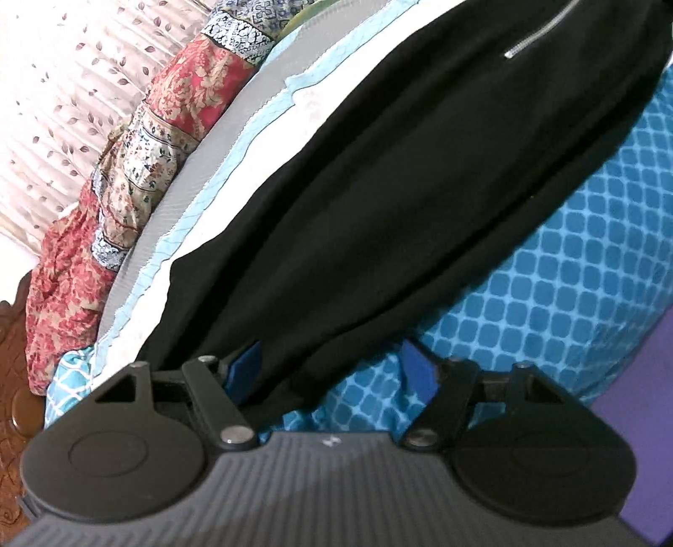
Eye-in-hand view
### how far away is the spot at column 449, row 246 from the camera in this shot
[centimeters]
14.6

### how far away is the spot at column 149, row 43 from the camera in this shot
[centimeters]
85.0

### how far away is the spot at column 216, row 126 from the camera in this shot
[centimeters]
61.4

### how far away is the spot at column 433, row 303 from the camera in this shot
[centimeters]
14.3

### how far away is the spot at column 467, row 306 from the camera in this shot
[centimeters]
13.7

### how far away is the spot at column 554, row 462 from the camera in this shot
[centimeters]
4.1

